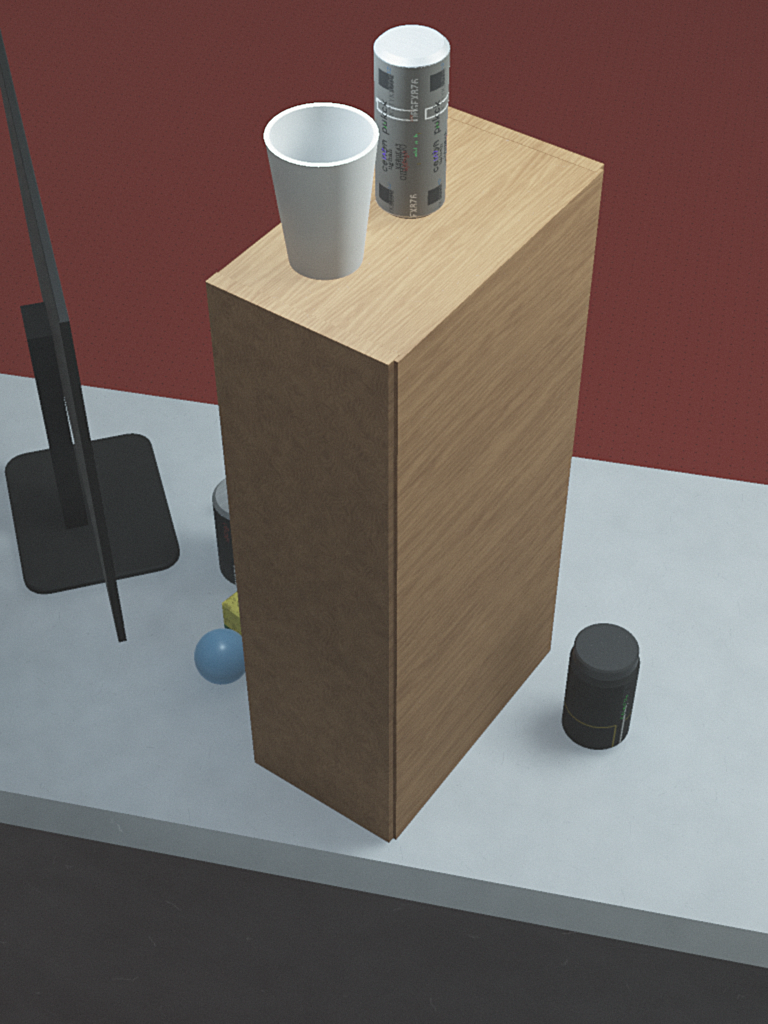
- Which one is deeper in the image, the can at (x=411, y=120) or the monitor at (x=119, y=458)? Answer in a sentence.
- The monitor is more distant.
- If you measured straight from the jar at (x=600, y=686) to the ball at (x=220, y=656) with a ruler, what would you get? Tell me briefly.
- Best guess: 0.4 m.
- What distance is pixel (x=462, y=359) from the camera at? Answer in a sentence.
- Pixel (x=462, y=359) sits about 1.2 m away.
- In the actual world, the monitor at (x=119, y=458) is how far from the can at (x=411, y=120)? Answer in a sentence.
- The distance is about 0.8 m.
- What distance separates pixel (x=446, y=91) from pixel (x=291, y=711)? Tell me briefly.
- approx 0.6 m
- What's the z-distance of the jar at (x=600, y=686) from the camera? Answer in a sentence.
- The depth is 1.5 m.
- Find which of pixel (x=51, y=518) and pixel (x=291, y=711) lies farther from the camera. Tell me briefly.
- Looks like pixel (x=51, y=518).
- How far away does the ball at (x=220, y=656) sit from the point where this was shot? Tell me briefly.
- Approximately 1.6 m.
